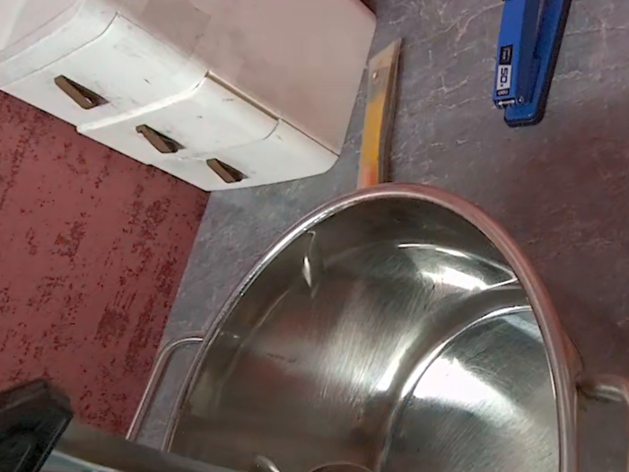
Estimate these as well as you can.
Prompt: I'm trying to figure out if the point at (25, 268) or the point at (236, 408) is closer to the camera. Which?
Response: the point at (236, 408)

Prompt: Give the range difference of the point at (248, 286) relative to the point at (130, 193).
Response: -47.9 centimeters

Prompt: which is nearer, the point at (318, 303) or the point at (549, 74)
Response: the point at (318, 303)

